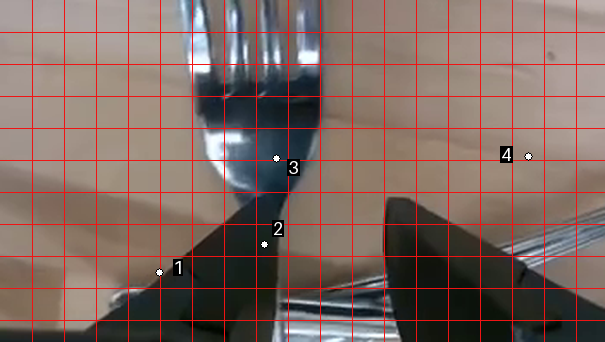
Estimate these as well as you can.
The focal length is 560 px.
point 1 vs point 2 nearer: point 2
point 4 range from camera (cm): 12.5
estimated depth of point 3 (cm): 12.1
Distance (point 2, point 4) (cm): 6.9
